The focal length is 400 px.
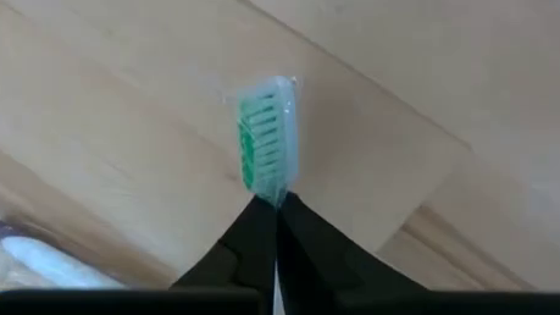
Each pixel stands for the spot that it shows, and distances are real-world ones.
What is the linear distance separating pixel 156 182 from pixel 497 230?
0.108 metres

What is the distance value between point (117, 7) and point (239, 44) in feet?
0.135

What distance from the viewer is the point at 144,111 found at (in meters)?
0.128

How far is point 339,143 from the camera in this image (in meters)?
0.122

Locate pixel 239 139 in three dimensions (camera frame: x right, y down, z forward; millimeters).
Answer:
(-13, -6, 124)

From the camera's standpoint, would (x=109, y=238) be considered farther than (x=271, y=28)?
Yes

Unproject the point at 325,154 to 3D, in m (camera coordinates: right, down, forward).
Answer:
(0.013, -0.001, 0.124)

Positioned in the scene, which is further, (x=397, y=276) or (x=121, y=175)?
(x=121, y=175)

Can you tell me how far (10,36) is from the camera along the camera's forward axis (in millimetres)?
126

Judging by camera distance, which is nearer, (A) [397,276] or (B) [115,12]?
(A) [397,276]

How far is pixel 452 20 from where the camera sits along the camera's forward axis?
10.8cm

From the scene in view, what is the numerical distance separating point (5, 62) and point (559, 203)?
18.1 cm

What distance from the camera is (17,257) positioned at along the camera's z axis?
153mm

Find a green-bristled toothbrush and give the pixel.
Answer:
(267, 147)

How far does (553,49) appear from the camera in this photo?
0.353 ft

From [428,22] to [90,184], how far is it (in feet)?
0.402

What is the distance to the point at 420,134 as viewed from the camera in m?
0.119

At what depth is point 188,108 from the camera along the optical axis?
0.125m
